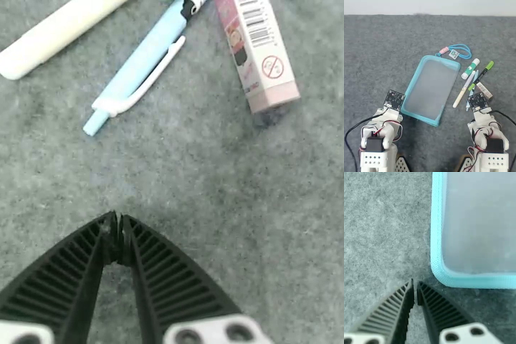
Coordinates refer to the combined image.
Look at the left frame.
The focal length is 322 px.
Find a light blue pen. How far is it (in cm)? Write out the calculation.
Pixel: (136, 65)
Endpoints: (130, 57), (156, 78)
Apparent size = √((156 − 130)² + (78 − 57)²) = 33 px
True size ≈ 1.5 cm
Distance = focal length × true size ÷ apparent size = 322 × 1.5 ÷ 33 = 14.6 cm
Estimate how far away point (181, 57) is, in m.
0.147
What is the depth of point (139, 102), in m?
0.142
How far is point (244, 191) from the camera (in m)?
0.147
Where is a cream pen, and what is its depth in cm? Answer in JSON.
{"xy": [53, 32], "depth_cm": 12.9}
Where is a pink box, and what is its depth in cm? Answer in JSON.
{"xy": [256, 50], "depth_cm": 13.8}
